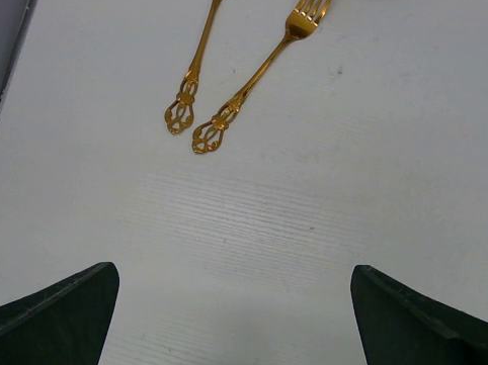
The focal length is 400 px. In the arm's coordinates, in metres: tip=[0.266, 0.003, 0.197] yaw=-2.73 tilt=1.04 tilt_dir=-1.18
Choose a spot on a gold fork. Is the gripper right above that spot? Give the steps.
Gold fork: pixel (310, 10)
Spot straight below the gripper: (237, 281)
Gap right in the image ≈ 0.064 m
Gap up in the image ≈ 0.242 m
Image right, in the arm's axes = (cos(yaw), sin(yaw)) = (cos(-2.73), sin(-2.73)) = (-0.916, -0.400)
Image up, in the arm's axes = (-sin(yaw), cos(yaw)) = (0.400, -0.916)
Move = gap right × image right + gap up × image up = 0.064 × (-0.916, -0.400) + 0.242 × (0.400, -0.916) = (0.038, -0.247) m
Target = tip + move = (0.266, 0.003) + (0.038, -0.247) = (0.304, -0.244) m
Distance to move = √(0.038² + (-0.247)²) = 0.250 m
Lined up (within 0.02 m)? 0.250 ≥ 0.02, so no
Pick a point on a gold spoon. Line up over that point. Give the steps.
Gold spoon: pixel (179, 114)
Spot straight below the gripper: (237, 281)
Gap right in the image ≈ -0.051 m
Gap up in the image ≈ 0.145 m
Image right, in the arm's axes = (cos(yaw), sin(yaw)) = (cos(-2.73), sin(-2.73)) = (-0.916, -0.400)
Image up, in the arm's axes = (-sin(yaw), cos(yaw)) = (0.400, -0.916)
Move = gap right × image right + gap up × image up = -0.051 × (-0.916, -0.400) + 0.145 × (0.400, -0.916) = (0.105, -0.112) m
Target = tip + move = (0.266, 0.003) + (0.105, -0.112) = (0.371, -0.109) m
Distance to move = √(0.105² + (-0.112)²) = 0.154 m
Lined up before the move (within 0.02 m)? 0.154 ≥ 0.02, so no
